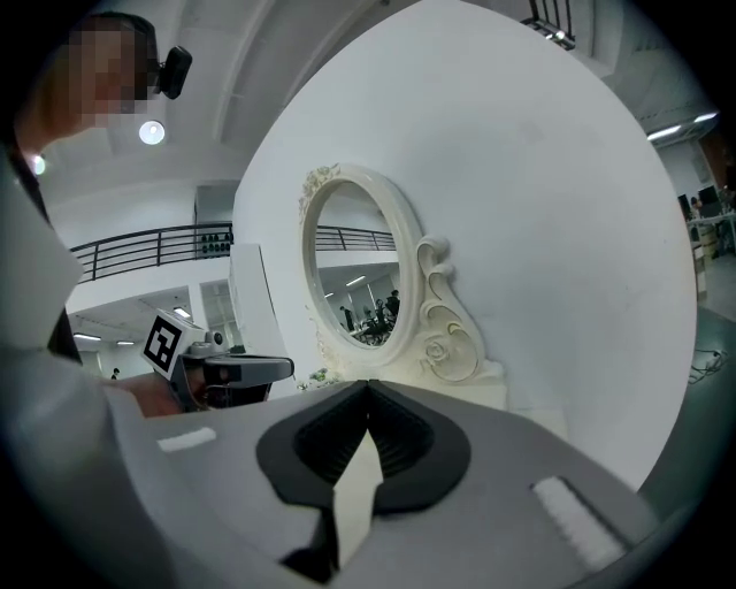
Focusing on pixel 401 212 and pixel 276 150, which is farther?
pixel 276 150

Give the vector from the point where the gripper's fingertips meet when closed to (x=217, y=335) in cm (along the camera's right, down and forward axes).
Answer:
(-20.8, 0.7, 9.5)

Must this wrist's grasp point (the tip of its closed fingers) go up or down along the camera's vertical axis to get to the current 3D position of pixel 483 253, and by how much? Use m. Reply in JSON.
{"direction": "up", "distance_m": 0.130}

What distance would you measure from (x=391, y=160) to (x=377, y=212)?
0.475 feet

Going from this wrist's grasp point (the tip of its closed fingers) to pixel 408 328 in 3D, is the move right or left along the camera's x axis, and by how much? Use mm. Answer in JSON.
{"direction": "right", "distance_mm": 104}

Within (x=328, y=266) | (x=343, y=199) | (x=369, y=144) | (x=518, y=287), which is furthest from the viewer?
(x=328, y=266)

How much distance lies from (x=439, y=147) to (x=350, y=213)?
0.326 m

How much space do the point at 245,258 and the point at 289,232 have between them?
2.441ft

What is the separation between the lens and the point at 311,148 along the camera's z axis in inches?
24.78

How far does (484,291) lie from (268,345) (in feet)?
4.693

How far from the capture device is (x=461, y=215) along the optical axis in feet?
1.013

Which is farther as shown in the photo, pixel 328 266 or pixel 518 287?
pixel 328 266

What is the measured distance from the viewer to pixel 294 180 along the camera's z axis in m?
0.761

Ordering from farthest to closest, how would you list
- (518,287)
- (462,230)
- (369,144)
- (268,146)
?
(268,146)
(369,144)
(462,230)
(518,287)

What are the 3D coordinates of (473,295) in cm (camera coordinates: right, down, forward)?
(21.5, 0.3, 32.1)

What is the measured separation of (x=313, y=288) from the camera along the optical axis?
71.7 cm

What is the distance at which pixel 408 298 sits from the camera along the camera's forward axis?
0.381 m

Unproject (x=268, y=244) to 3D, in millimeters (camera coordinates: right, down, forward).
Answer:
(-747, -371, 1183)

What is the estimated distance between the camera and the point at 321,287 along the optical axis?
28.90 inches

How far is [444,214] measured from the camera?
333 mm

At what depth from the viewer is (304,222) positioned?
0.649 metres

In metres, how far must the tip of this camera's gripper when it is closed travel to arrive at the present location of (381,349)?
0.385

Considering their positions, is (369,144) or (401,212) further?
(369,144)

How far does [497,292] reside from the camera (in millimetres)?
287

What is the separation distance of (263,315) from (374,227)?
1.227 m

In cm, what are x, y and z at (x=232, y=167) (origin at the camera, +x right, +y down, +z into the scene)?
(-336.0, -315.4, 310.2)

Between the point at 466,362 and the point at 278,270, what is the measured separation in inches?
44.92
